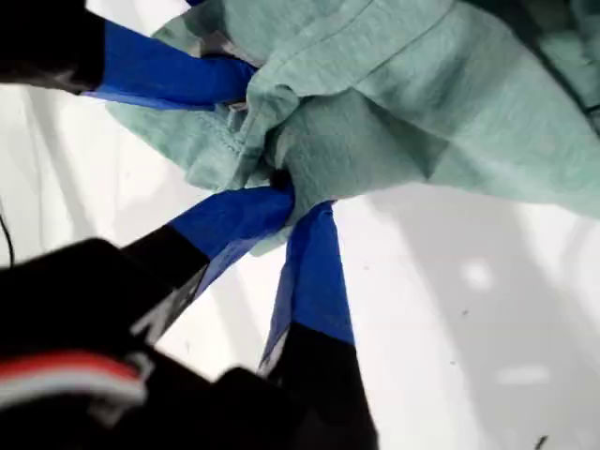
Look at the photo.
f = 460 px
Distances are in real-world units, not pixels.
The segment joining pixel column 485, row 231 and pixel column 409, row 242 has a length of 3.5 cm.
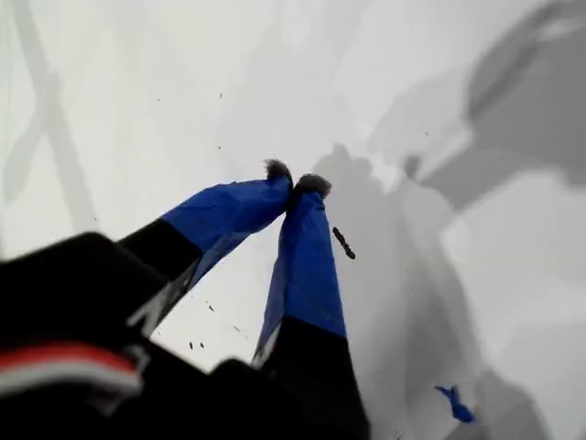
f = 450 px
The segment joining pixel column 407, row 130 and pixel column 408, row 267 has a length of 4.4 cm.
